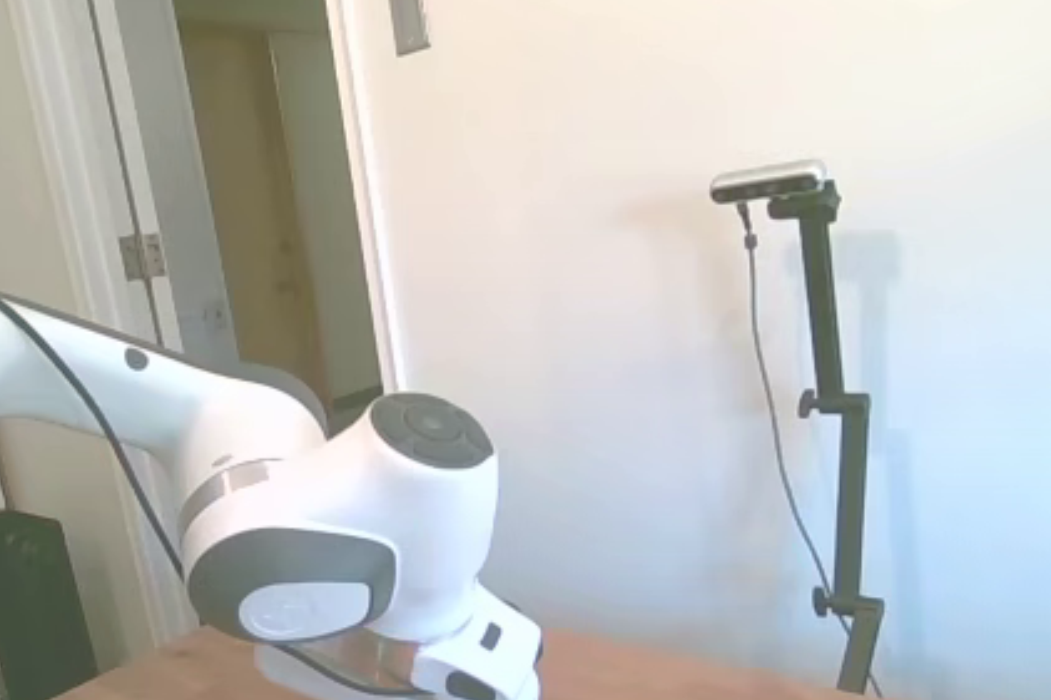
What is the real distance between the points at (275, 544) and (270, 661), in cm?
20.5
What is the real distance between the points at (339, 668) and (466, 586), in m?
0.135
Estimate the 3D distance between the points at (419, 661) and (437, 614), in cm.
3.6
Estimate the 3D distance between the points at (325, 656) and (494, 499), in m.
0.189
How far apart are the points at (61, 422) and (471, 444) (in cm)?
22.9
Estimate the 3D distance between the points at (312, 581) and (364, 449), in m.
0.073
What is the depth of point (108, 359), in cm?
53.4
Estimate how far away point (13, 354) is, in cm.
48.0
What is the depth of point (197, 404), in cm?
57.2
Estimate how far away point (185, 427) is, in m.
0.574
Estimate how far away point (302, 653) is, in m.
0.664
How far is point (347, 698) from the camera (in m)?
0.669
